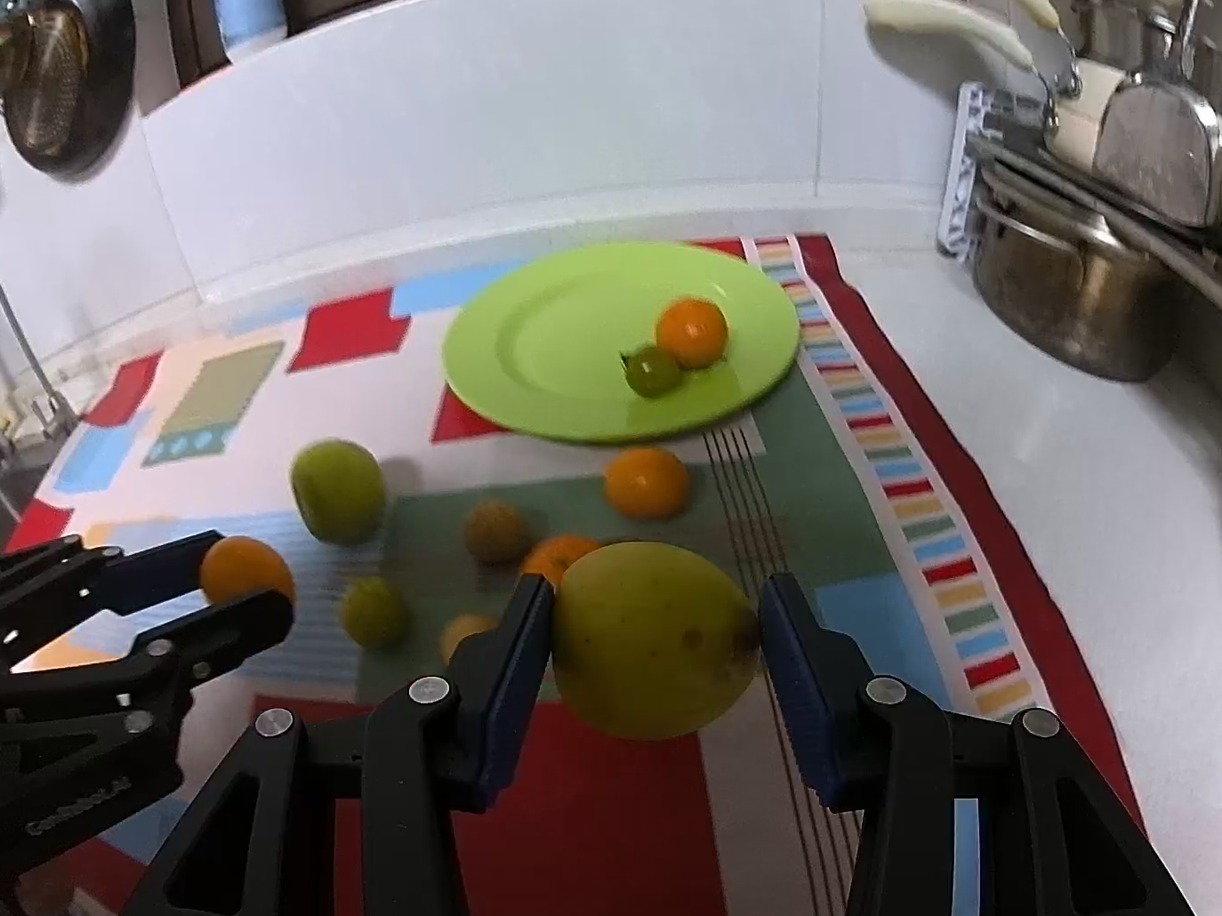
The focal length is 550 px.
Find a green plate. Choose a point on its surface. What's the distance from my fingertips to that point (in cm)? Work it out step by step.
Where the fingertips would meet: pixel (661, 587), depth ~ 12.9 cm
Green plate: pixel (532, 353), depth ~ 33.3 cm
Forward = object depth - fingertip depth = 33.3 - 12.9 = 20.4 cm
Right of the fingertips ~ -7.9 cm
Down from the fingertips ~ -8.8 cm
Total distance = sqrt(forward**2 + right**2 + down**2) = sqrt(20.4**2 + (-7.9)**2 + (-8.8)**2) = 23.6 cm
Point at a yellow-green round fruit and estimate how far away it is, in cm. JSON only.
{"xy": [655, 630], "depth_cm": 10.5}
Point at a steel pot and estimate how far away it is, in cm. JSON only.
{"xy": [1085, 297], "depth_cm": 27.9}
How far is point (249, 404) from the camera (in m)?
0.327
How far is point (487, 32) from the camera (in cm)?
30.2
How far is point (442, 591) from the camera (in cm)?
21.5
